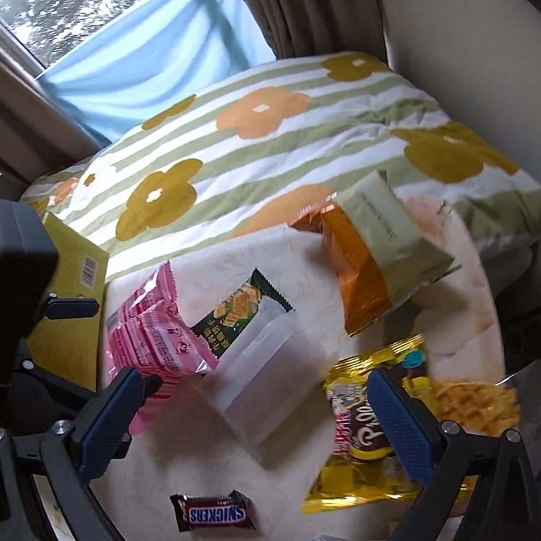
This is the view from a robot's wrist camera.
A crop window starts centred on the image; to bring it closer to the pale green pouch, should it slide left or right? Answer in JSON.
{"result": "right"}
If the camera pans right, does the pale green pouch leave the frame later or earlier than whatever is at the centre right now? Answer in JSON.
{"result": "later"}
